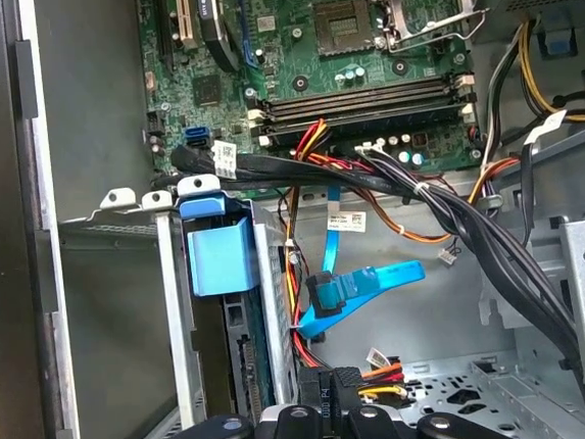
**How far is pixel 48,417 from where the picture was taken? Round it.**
15 centimetres.

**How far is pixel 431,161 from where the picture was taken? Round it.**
30 centimetres.

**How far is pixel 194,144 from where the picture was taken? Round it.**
30 centimetres.

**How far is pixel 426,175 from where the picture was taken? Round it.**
30 centimetres.

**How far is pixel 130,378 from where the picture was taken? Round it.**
23 centimetres.

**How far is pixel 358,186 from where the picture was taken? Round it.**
24 centimetres.

